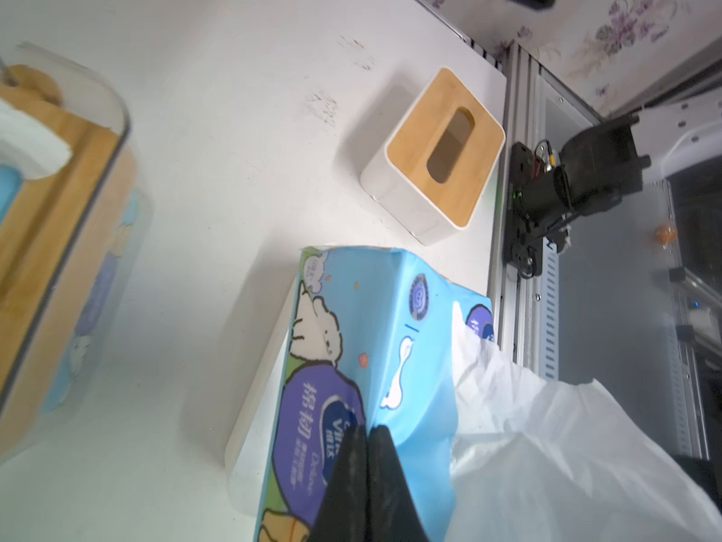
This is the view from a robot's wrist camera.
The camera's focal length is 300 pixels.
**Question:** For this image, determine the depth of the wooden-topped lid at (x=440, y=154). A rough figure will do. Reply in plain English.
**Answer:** The range from the camera to the wooden-topped lid at (x=440, y=154) is 33 centimeters.

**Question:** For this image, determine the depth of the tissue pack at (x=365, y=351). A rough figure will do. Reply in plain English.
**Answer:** The range from the camera to the tissue pack at (x=365, y=351) is 9 centimeters.

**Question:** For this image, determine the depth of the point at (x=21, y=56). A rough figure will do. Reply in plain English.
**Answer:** The range from the camera to the point at (x=21, y=56) is 16 centimeters.

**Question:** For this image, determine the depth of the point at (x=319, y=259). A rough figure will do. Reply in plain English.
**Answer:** The range from the camera to the point at (x=319, y=259) is 12 centimeters.

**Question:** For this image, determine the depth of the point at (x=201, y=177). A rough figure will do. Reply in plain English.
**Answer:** The range from the camera to the point at (x=201, y=177) is 27 centimeters.

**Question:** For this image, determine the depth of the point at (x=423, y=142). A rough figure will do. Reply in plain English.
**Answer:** The range from the camera to the point at (x=423, y=142) is 32 centimeters.

